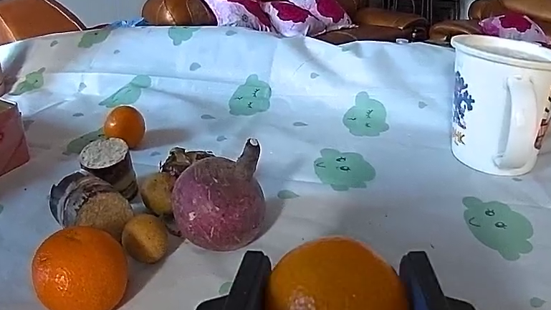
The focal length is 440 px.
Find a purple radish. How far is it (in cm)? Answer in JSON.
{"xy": [220, 205], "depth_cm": 20.8}
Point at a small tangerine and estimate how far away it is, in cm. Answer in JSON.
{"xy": [125, 126], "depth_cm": 32.7}
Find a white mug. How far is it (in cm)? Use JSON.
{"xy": [506, 115], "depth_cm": 30.4}
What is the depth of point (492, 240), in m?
0.248
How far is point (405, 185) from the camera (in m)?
0.305
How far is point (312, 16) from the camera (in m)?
2.933
